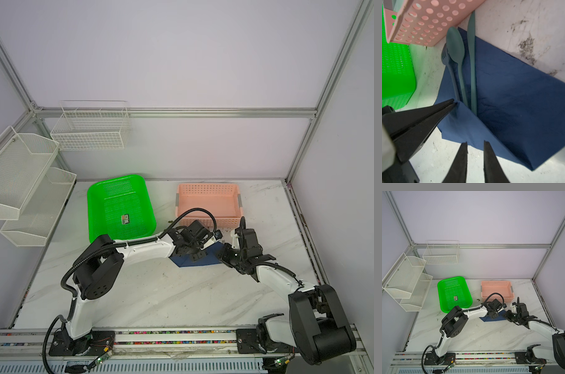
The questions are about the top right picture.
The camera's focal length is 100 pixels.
**To aim the TCP right at the navy paper napkin seen at x=535, y=103, is that up or down in the image?**
up

**The teal spoon seen at x=456, y=46, left of the hand or right of it?**
left

**To center the gripper's aim on the teal spoon seen at x=456, y=46, which vertical direction in the camera picture?**
up

**Is the navy paper napkin seen at x=535, y=103 to the gripper's left or to its right?**
right

